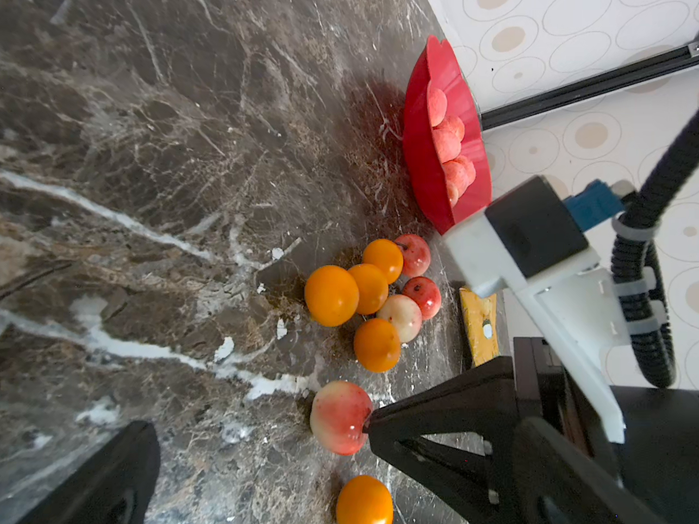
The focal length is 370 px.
* **fingertip-to-red scalloped fruit bowl seen at 430,178 lateral offset:** 9.4 centimeters to the right
* **the red scalloped fruit bowl seen at 430,178 depth from viewpoint:** 35.1 centimeters
